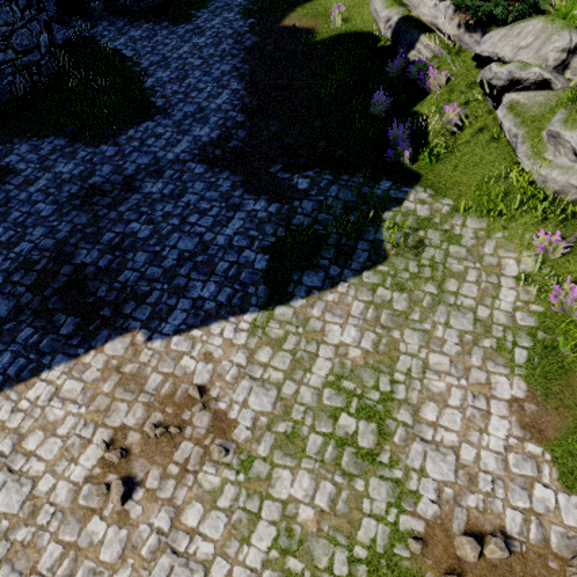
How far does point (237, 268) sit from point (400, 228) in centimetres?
366

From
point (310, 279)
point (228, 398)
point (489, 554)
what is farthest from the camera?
point (310, 279)

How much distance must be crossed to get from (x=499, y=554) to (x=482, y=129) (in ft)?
32.0

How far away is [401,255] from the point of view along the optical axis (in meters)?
9.23

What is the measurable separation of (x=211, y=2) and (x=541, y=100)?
581 inches

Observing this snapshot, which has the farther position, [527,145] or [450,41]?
[450,41]

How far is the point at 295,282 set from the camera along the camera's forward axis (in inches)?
338

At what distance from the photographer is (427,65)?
13612 mm

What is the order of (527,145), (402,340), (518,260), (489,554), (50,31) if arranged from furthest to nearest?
1. (50,31)
2. (527,145)
3. (518,260)
4. (402,340)
5. (489,554)

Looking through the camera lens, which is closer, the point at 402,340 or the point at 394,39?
the point at 402,340

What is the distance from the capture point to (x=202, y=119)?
42.1 feet

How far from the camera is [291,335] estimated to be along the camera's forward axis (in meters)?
7.78

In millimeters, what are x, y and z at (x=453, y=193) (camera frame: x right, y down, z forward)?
(3701, -2166, 10655)

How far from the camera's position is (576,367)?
25.3 ft

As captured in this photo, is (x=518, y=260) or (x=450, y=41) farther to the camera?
(x=450, y=41)

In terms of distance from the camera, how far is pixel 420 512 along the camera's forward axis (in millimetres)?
6076

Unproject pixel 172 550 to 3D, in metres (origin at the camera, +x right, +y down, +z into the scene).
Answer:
(-1.55, 3.48, 5.44)

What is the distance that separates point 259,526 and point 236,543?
14.9 inches

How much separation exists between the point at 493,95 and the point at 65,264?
10.9m

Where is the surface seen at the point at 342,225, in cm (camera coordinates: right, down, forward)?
(110, -134, 972)

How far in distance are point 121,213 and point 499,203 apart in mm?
8358

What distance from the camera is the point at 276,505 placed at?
19.5ft

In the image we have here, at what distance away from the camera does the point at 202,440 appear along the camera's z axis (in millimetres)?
6412
